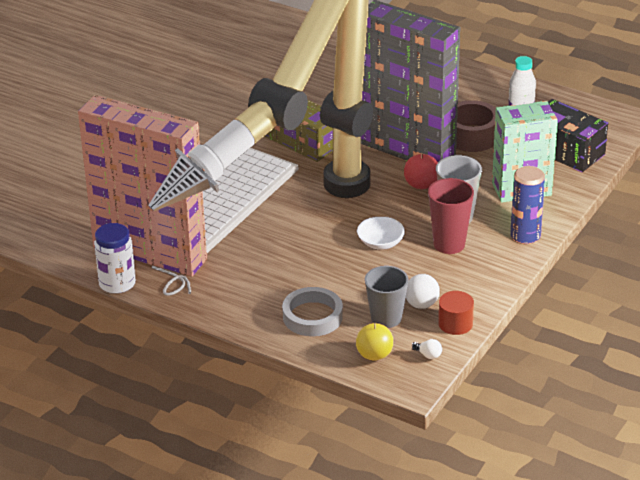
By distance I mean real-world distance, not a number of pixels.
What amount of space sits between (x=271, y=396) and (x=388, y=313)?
91.5 cm

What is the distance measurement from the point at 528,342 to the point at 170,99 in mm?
977

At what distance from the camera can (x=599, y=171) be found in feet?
11.183

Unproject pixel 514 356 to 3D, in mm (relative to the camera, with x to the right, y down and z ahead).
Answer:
(414, 248, 3999)

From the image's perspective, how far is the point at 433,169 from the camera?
10.960ft

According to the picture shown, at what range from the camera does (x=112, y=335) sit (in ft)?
13.369

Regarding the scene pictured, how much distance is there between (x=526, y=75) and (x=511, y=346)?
31.14 inches

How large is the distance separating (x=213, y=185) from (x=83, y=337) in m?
1.268

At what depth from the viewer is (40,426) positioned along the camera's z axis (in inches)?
151.63

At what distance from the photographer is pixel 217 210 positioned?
330.5cm

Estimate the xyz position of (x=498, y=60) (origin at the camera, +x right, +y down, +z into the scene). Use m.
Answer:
(0.468, -0.470, 4.928)

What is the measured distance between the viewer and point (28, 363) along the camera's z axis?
4.007 metres

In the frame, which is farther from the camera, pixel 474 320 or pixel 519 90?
pixel 519 90

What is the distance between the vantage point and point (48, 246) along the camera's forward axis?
3.259 m

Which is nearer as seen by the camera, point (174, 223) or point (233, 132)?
point (233, 132)

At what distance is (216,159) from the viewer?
9.500 feet

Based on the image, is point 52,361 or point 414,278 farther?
point 52,361
